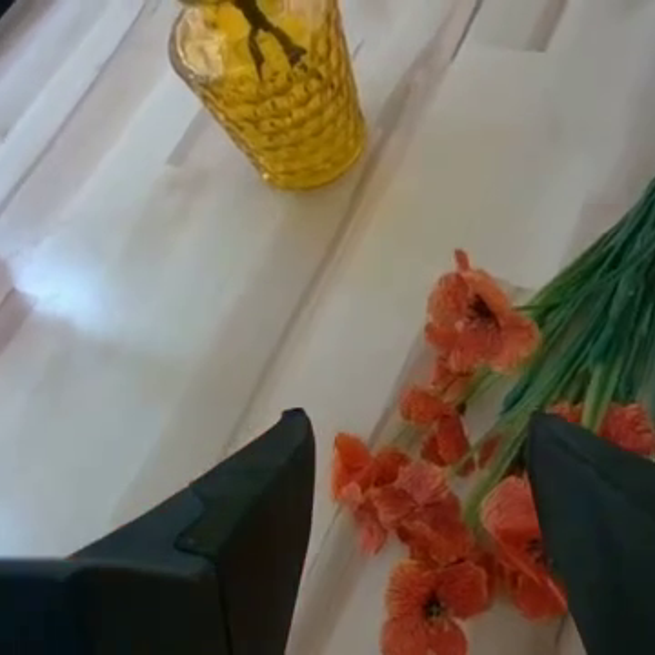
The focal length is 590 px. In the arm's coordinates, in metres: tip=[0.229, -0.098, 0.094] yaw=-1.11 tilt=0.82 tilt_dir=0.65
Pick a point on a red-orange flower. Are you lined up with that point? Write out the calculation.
Red-orange flower: pixel (439, 594)
Where the gripper would land if lowered straight down: (459, 518)
Offset right in the image ≈ -0.008 m
Offset up in the image ≈ -0.024 m
Image right, in the arm's axes = (cos(yaw), sin(yaw)) = (cos(-1.11), sin(-1.11)) = (0.445, -0.896)
Image up, in the arm's axes = (-sin(yaw), cos(yaw)) = (0.896, 0.445)
Move = offset right × image right + offset up × image up = -0.008 × (0.445, -0.896) + (-0.024) × (0.896, 0.445) = (-0.025, -0.004) m
Goal = tip + move = (0.229, -0.098) + (-0.025, -0.004) = (0.204, -0.102) m
Distance to move = √((-0.025)² + (-0.004)²) = 0.025 m
Lined up (within 0.02 m)? 0.025 ≥ 0.02, so no
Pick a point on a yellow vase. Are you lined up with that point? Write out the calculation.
Yellow vase: pixel (261, 60)
Where the gripper would land if lowered straight down: (459, 518)
Offset right in the image ≈ -0.060 m
Offset up in the image ≈ 0.162 m
Image right, in the arm's axes = (cos(yaw), sin(yaw)) = (cos(-1.11), sin(-1.11)) = (0.445, -0.896)
Image up, in the arm's axes = (-sin(yaw), cos(yaw)) = (0.896, 0.445)
Move = offset right × image right + offset up × image up = -0.060 × (0.445, -0.896) + 0.162 × (0.896, 0.445) = (0.118, 0.126) m
Goal = tip + move = (0.229, -0.098) + (0.118, 0.126) = (0.347, 0.028) m
Distance to move = √(0.118² + 0.126²) = 0.173 m
Lined up (within 0.02 m)? 0.173 ≥ 0.02, so no
